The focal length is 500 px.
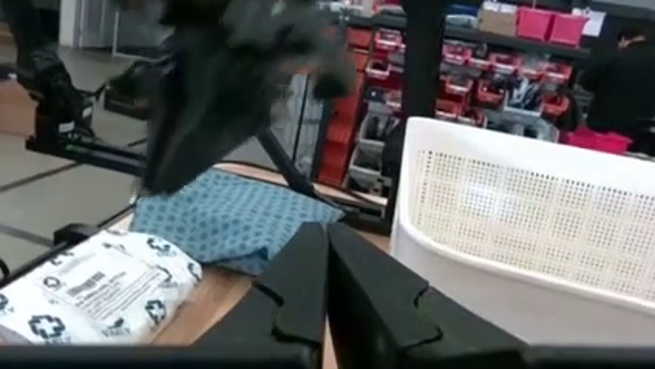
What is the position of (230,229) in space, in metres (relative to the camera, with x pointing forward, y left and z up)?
(0.539, 0.106, -0.048)

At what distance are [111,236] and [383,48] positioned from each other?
1814mm

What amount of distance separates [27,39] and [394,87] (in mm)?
1636

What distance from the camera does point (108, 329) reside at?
0.35 meters

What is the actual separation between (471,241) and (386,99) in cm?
174.9

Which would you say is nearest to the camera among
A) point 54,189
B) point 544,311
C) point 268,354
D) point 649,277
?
point 268,354

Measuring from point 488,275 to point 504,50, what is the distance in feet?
6.65

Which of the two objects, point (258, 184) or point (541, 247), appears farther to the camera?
point (258, 184)

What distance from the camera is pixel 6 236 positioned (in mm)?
1883

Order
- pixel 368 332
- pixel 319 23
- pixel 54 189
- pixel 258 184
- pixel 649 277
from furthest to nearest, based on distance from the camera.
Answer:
pixel 54 189 → pixel 258 184 → pixel 649 277 → pixel 319 23 → pixel 368 332

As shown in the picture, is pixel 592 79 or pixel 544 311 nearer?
pixel 544 311

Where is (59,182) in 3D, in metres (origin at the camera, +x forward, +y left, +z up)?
(2.465, 1.396, 0.005)

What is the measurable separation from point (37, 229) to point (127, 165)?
1558mm

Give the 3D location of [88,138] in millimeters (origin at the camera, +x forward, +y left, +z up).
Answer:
(791, 398, 76)

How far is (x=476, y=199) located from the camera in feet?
1.39

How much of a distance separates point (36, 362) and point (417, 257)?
0.448 ft

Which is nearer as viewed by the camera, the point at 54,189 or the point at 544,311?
the point at 544,311

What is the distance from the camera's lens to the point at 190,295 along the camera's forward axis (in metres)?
0.48

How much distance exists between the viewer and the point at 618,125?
11.282ft

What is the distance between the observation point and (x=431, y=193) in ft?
1.40

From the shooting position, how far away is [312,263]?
8.4 centimetres

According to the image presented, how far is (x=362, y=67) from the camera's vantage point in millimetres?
2180

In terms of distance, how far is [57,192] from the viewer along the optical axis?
2.37 m
